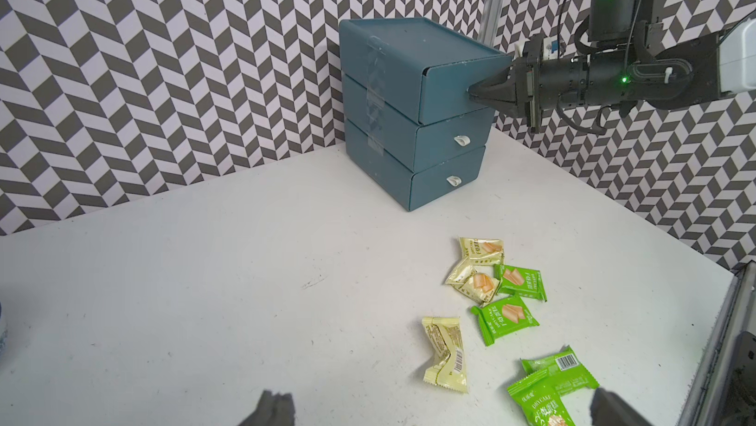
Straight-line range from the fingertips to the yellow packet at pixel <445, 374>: 0.28 m.
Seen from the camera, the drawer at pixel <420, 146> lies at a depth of 0.47 m.
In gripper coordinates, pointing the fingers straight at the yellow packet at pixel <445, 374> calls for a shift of 0.03 m to the right and 0.21 m down.
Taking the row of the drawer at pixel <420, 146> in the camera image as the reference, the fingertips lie below it.
